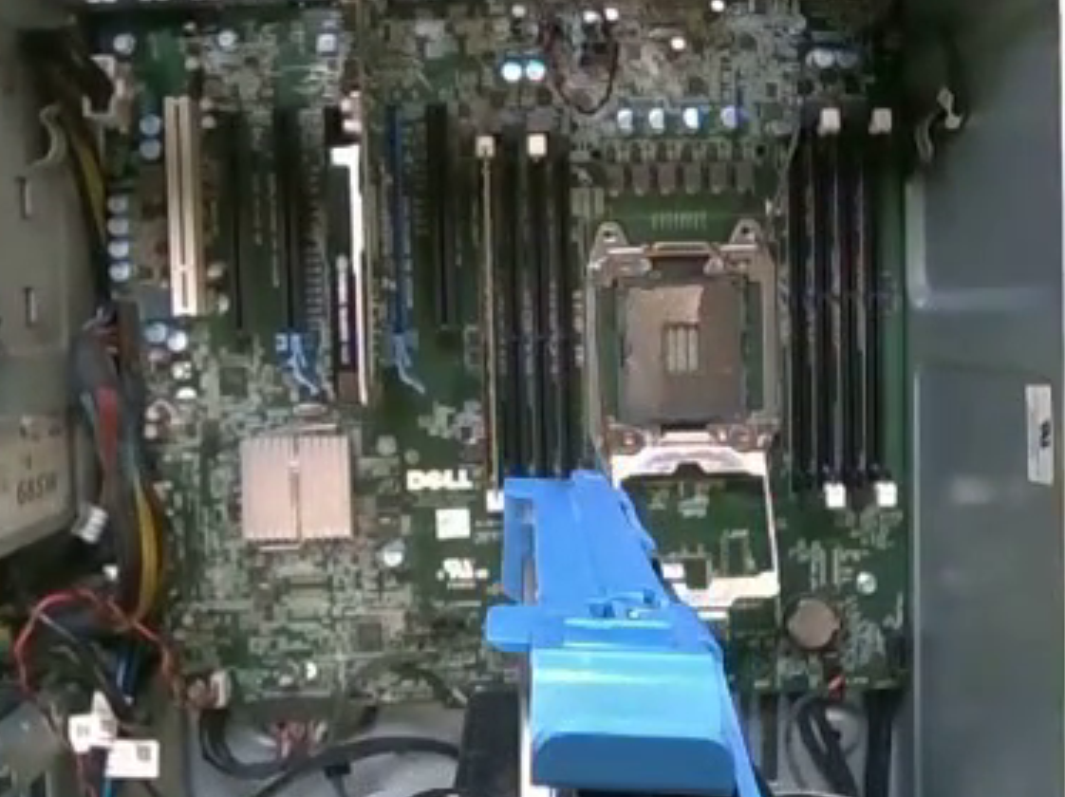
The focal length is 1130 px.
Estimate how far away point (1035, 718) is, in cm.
35.0
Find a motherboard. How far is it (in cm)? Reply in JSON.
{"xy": [519, 229], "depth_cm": 45.4}
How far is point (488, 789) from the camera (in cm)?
12.2
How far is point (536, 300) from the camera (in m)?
0.457
